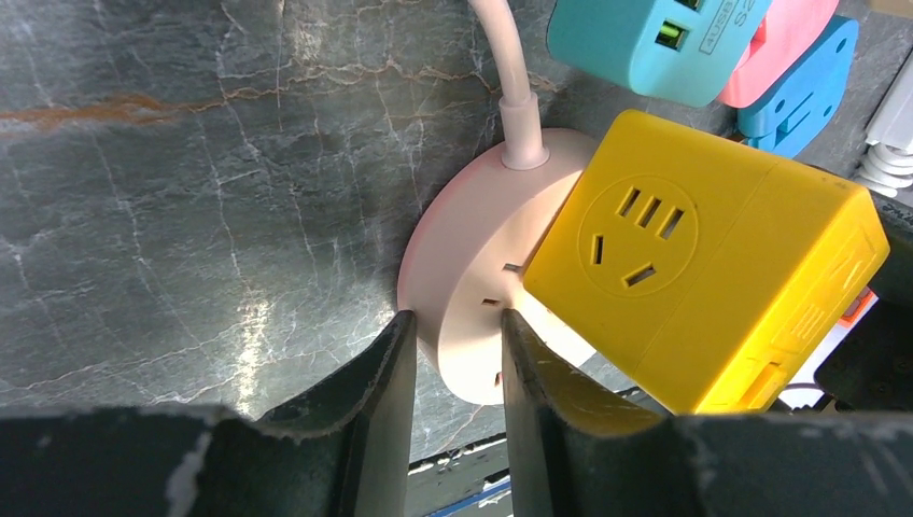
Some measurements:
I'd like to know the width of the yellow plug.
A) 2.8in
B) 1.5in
A
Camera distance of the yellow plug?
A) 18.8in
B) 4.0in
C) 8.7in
B
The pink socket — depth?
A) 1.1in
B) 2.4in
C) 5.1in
C
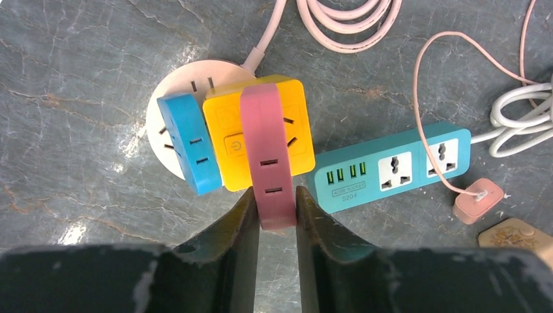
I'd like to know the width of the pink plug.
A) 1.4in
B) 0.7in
B
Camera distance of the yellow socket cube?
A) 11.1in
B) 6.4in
B
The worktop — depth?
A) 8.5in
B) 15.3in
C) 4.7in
A
